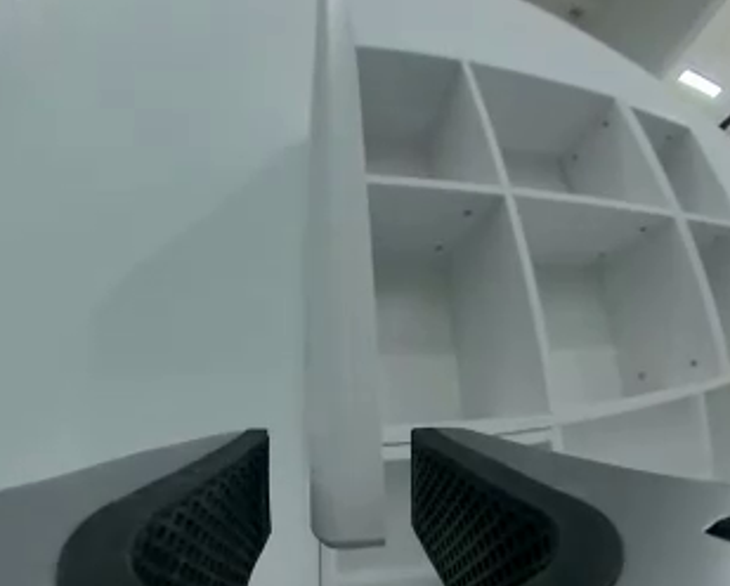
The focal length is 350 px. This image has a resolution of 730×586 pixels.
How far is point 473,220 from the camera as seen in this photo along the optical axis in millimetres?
563

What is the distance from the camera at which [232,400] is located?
560 millimetres

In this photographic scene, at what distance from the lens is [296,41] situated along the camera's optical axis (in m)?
0.889

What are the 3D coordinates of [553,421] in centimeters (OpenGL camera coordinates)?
(22.4, -15.4, -39.5)

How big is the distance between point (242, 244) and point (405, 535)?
58.8 cm

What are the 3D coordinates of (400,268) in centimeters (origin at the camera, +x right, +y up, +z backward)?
(6.9, 4.7, -68.5)

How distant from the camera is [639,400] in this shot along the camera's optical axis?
43.1cm

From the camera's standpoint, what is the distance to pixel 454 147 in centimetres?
65.8

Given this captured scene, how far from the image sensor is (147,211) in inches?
25.07

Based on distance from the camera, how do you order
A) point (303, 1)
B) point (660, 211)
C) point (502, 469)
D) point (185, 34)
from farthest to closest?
point (303, 1)
point (185, 34)
point (660, 211)
point (502, 469)

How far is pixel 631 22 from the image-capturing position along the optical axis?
125.29 inches

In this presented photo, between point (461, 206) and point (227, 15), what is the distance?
1.027 meters

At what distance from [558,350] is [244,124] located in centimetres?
85.7

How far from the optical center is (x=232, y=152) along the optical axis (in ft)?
2.356

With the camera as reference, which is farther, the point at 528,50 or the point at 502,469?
the point at 528,50

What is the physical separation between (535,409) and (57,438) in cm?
74.7

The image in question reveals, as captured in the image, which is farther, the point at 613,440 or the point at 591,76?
the point at 591,76

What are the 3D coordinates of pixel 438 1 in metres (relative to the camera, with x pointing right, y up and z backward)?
(0.309, 1.121, -1.119)

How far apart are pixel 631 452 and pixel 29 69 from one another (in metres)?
1.922

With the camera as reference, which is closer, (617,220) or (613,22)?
(617,220)

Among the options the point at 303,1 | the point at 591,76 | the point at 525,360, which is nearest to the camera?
the point at 525,360

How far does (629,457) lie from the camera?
0.647m

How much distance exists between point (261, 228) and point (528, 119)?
643 millimetres
